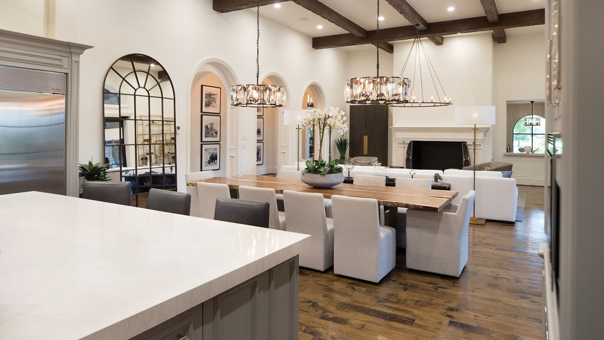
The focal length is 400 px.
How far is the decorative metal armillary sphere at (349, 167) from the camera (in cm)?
507.4
